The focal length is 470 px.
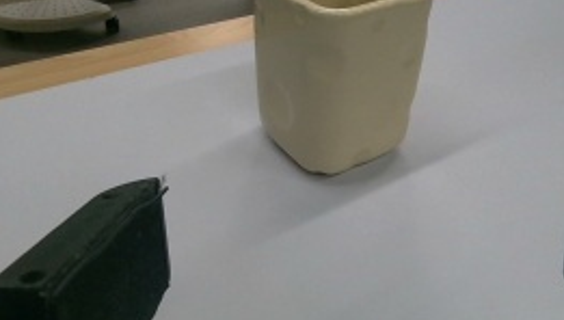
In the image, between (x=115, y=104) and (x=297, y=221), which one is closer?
(x=297, y=221)

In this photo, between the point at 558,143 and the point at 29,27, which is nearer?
the point at 558,143

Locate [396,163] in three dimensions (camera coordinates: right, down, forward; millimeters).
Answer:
(76, 2, 303)

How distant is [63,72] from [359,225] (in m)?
0.31

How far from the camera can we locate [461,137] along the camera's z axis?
1.066 feet

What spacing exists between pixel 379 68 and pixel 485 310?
0.13 metres

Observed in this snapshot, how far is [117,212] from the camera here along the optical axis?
81mm

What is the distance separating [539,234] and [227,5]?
6.486 feet

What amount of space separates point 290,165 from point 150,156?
91 millimetres

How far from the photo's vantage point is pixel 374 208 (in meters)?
0.27

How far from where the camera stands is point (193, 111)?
35.0 cm

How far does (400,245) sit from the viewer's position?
24.8cm

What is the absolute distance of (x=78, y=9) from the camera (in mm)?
1748

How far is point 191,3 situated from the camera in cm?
206.6

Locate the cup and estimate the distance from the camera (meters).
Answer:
[342, 61], 0.235 meters

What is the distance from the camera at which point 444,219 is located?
0.862 feet

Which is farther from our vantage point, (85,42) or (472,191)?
(85,42)

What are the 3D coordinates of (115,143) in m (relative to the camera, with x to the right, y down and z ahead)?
(-0.110, -0.011, 0.321)
